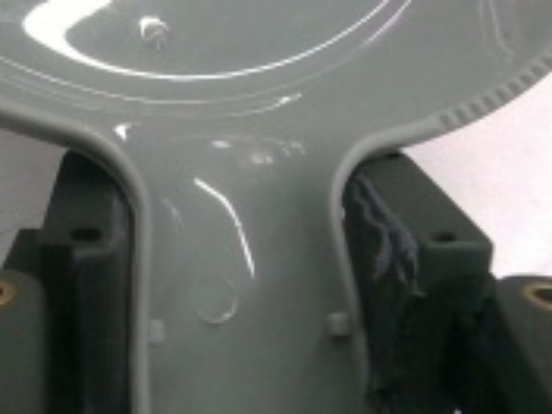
Q1. Which is the closer of the two, point (249, 299) or point (371, 36)?
A1. Between point (249, 299) and point (371, 36), the lens is nearest to point (249, 299).

Q2. nearer the camera? point (515, 174) or point (73, 359)
A2. Comparing point (515, 174) with point (73, 359), the nearer to the camera is point (73, 359).

Q3. At what distance from the camera does point (158, 10) appear (cm)?
A3. The image puts point (158, 10) at a depth of 12.2cm.

Q4. What is the Euclidean distance between point (196, 36) and point (158, 10) (cm)?
A4. distance from point (196, 36) to point (158, 10) is roughly 0.8cm

Q5. From the camera, how far is point (196, 36) (cm)?
A5. Measured from the camera, point (196, 36) is 12.3cm away.

Q6. how far away is point (377, 14) from the camera in this shot
In cm, please.
A6. The z-distance from the camera to point (377, 14) is 13.7cm.

